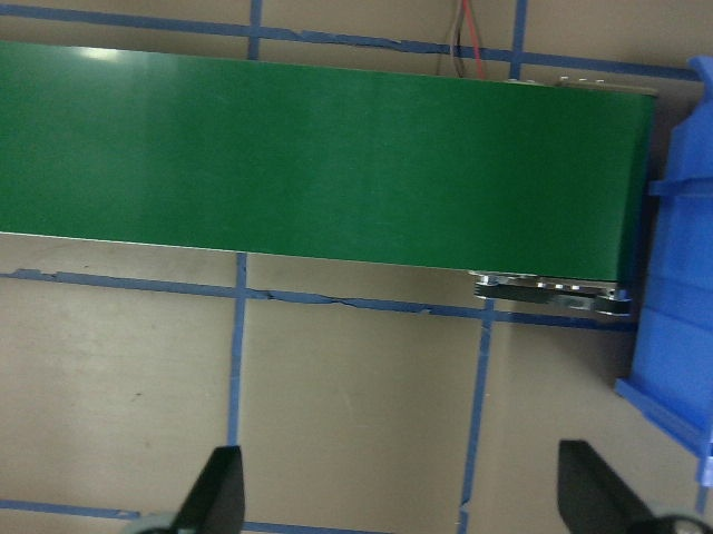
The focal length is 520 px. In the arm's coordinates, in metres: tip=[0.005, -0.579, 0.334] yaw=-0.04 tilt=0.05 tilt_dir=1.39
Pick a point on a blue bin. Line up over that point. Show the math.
Blue bin: pixel (670, 384)
Going straight down, the gripper lands at: (370, 305)
Offset right in the picture ≈ 0.251 m
Offset up in the picture ≈ -0.063 m
Picture right, in the arm's axes = (cos(yaw), sin(yaw)) = (cos(-0.04), sin(-0.04)) = (0.999, -0.040)
Picture up, in the arm's axes = (-sin(yaw), cos(yaw)) = (0.040, 0.999)
Move = offset right × picture right + offset up × picture up = 0.251 × (0.999, -0.040) + (-0.063) × (0.040, 0.999) = (0.248, -0.073) m
New position = tip + move = (0.005, -0.579) + (0.248, -0.073) = (0.253, -0.652) m
Distance to move = √(0.248² + (-0.073)²) = 0.259 m
Lined up to begin with (within 0.02 m)? 0.259 ≥ 0.02, so no
